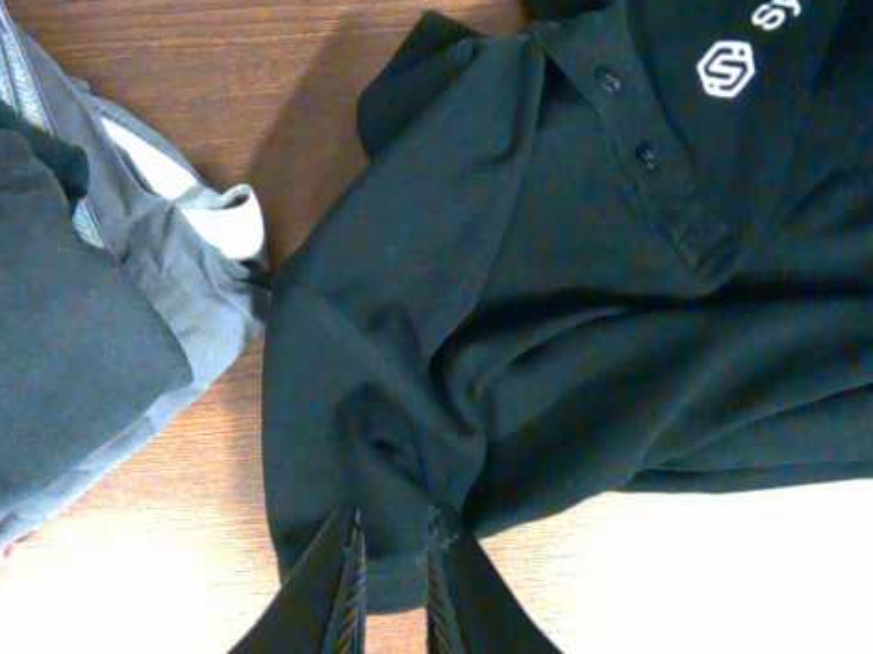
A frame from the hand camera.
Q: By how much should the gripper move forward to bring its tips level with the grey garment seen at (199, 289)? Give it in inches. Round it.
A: 7 in
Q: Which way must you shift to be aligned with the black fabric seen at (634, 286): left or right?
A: Right
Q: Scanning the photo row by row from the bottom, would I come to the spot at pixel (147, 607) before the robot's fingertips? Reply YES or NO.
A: YES
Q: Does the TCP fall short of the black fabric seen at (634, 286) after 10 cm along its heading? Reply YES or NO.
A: YES
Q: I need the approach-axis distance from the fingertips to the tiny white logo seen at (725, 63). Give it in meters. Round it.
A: 0.21 m
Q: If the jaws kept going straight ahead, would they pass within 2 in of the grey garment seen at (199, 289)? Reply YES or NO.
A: NO
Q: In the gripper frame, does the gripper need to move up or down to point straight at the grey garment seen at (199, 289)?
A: Down
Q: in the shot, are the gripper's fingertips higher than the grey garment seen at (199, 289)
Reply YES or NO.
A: NO
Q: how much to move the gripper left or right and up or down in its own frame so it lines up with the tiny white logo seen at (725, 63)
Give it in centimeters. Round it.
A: 14 cm right; 6 cm up
